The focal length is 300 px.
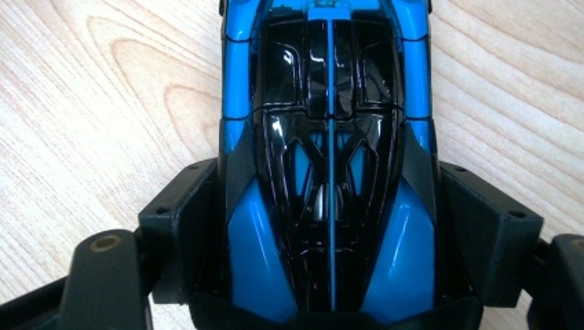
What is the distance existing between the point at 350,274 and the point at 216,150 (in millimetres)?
65

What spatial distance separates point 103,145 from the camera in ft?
0.366

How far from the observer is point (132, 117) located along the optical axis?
113mm

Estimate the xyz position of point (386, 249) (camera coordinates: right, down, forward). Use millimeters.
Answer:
(24, 21, 74)

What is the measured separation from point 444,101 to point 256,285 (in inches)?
3.72

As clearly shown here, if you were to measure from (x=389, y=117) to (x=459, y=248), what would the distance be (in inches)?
1.52

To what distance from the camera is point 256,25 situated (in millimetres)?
83

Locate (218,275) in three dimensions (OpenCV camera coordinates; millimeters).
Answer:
(-18, 28, 75)

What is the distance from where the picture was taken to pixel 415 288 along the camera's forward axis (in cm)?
7.2

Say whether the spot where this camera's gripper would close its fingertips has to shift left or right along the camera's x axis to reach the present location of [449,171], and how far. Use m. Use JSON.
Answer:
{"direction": "right", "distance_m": 0.035}

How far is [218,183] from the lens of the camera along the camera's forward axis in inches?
3.17

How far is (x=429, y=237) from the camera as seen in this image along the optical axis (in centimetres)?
7.5

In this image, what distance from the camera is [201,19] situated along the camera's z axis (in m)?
0.119

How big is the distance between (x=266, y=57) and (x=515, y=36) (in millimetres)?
103

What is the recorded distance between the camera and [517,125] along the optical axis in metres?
0.111

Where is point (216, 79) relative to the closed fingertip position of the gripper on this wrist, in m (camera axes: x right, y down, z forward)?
(-0.037, -0.042, 0.003)

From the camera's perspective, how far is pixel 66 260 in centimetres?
10.6

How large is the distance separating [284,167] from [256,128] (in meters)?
0.013

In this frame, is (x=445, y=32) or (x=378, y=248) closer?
(x=378, y=248)

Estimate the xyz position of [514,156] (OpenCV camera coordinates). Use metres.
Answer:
(0.083, -0.004, 0.110)

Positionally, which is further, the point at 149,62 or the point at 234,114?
the point at 149,62

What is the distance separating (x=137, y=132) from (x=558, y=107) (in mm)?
159

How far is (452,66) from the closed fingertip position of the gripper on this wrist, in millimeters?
71

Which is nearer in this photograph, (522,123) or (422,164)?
(422,164)

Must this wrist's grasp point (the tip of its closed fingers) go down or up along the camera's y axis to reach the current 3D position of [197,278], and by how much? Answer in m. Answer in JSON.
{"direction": "down", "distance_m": 0.021}
